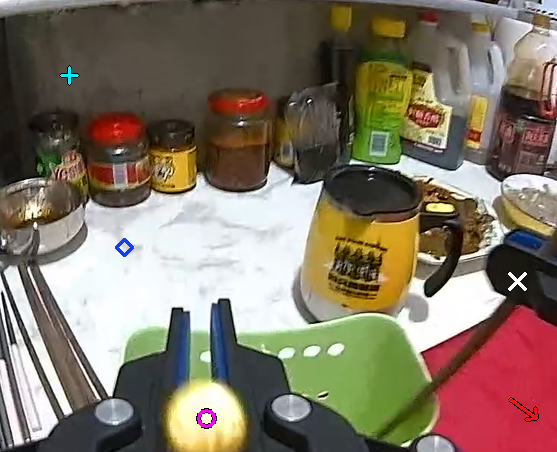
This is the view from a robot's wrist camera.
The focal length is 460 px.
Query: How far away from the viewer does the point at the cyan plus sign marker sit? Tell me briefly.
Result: 54.6 cm or so.
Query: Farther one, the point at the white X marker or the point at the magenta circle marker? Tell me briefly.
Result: The point at the white X marker lies farther out.
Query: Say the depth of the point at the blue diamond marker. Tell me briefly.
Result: Somewhere near 52.2 cm.
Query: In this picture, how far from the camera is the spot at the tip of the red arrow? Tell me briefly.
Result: Roughly 33.7 cm.
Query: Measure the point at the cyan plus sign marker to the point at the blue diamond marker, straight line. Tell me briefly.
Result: It comes to 24.5 cm.
